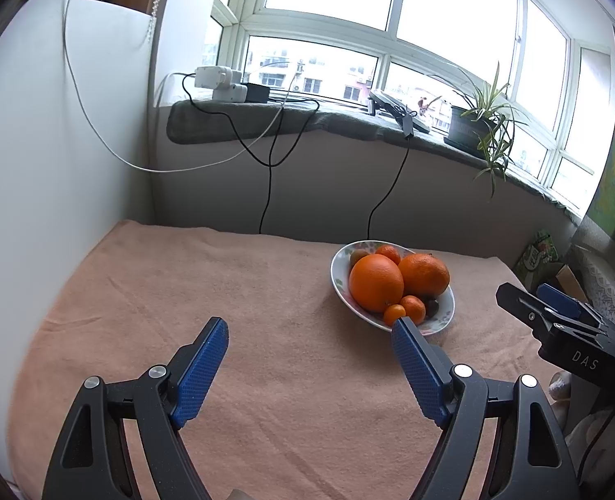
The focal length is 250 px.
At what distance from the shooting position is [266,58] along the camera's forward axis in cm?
93.2

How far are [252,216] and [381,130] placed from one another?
319 millimetres

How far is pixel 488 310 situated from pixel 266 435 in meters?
0.380

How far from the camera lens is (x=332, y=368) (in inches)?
9.19

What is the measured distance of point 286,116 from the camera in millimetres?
418

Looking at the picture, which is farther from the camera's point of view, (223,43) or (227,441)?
(223,43)

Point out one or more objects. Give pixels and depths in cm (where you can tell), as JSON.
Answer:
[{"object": "bowl", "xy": [340, 285], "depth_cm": 29.8}, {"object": "white panel", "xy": [61, 164]}]

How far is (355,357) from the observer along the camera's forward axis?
248mm

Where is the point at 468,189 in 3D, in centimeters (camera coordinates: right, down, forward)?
(40.3, -15.4, 52.7)

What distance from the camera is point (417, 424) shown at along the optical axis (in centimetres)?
18.2

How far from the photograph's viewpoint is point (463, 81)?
93.7 centimetres

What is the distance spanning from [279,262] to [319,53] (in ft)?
3.672

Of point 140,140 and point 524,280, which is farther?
point 524,280

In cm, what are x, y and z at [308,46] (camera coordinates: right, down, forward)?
(0.1, -96.1, 90.3)

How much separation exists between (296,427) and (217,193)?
449mm

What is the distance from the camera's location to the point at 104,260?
279 millimetres

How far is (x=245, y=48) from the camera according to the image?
860 millimetres

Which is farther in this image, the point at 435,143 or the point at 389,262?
the point at 435,143
